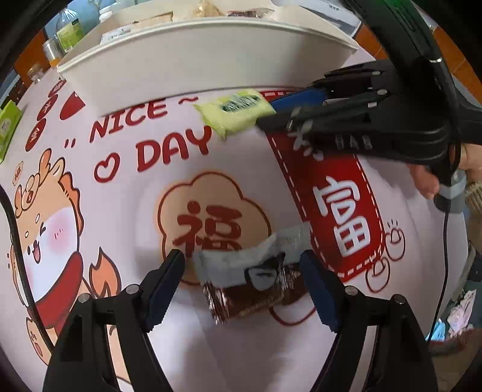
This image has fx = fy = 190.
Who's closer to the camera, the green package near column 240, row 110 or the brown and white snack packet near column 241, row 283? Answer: The brown and white snack packet.
